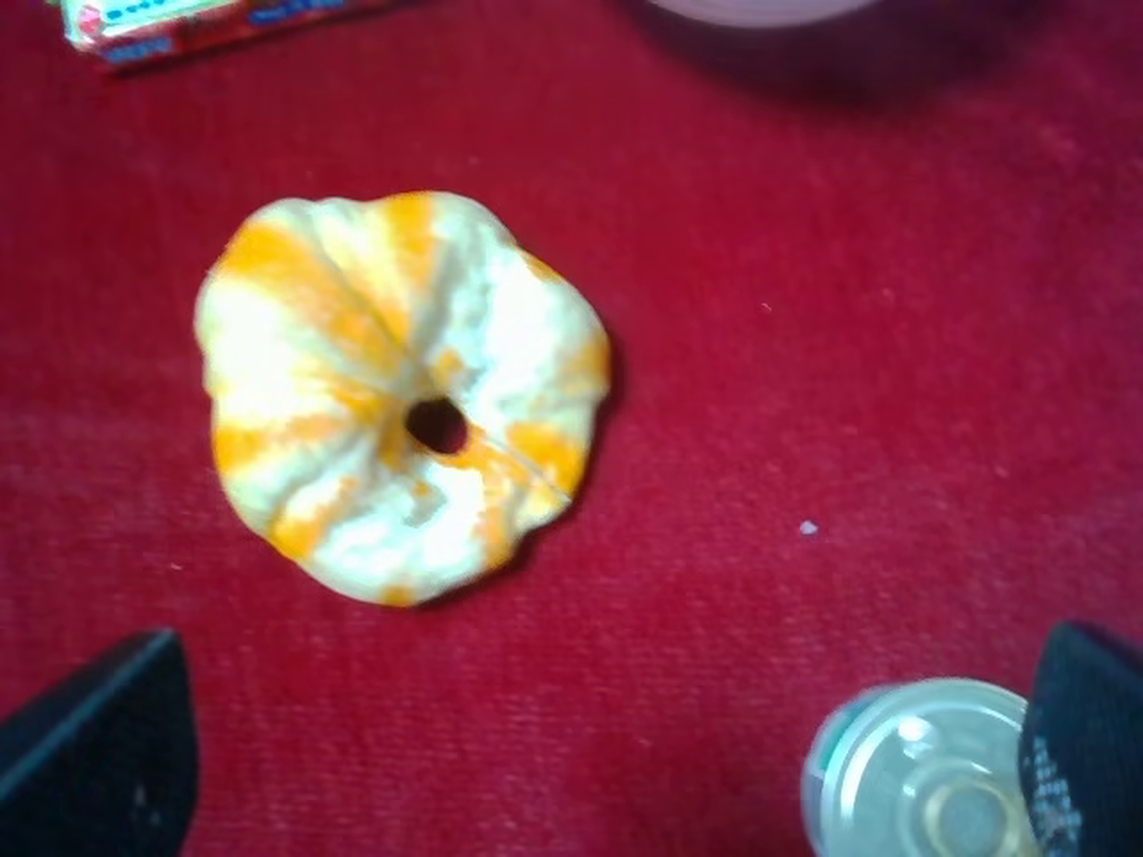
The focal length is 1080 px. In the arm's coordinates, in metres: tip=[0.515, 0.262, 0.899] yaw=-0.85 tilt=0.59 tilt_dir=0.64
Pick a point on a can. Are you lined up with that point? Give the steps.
Can: at (867, 786)
Spot straight below the gripper: (558, 665)
Error right in the picture ≈ 0.071 m
Error up in the picture ≈ -0.027 m
Picture right, in the arm's axes = (cos(yaw), sin(yaw)) = (cos(-0.85), sin(-0.85)) = (0.660, -0.751)
Picture up, in the arm's axes = (-sin(yaw), cos(yaw)) = (0.751, 0.660)
Move = error right × picture right + error up × picture up = 0.071 × (0.660, -0.751) + (-0.027) × (0.751, 0.660) = (0.027, -0.071) m
Goal = tip + move = (0.515, 0.262) + (0.027, -0.071) = (0.542, 0.191) m
Length of the move = √(0.027² + (-0.071)²) = 0.076 m
Lined up (within 0.02 m)? 0.076 ≥ 0.02, so no
